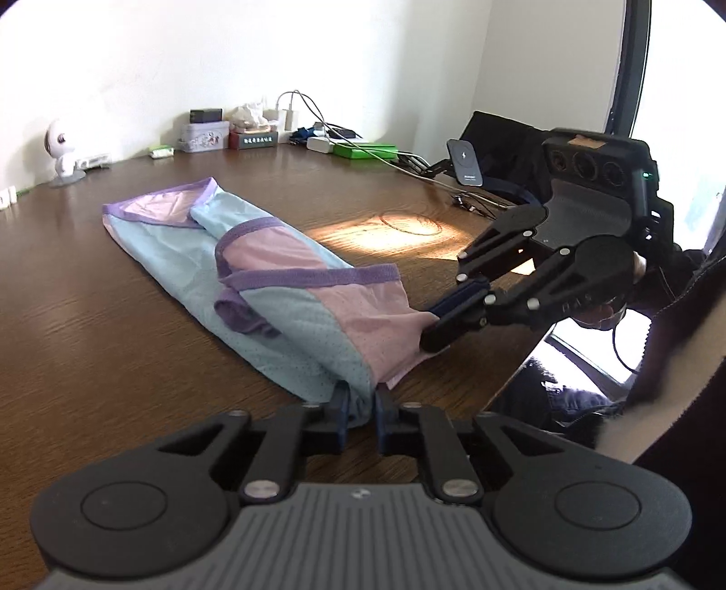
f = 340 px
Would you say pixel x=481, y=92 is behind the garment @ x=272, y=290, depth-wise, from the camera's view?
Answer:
Yep
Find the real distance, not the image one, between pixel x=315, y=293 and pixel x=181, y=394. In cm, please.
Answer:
About 9.1 cm
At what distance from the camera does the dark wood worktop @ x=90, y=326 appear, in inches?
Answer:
About 7.0 in
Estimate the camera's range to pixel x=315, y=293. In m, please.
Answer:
About 0.175 m
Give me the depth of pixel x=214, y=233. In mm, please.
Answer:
About 272 mm
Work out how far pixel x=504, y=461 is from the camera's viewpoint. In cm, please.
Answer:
About 6.7 cm
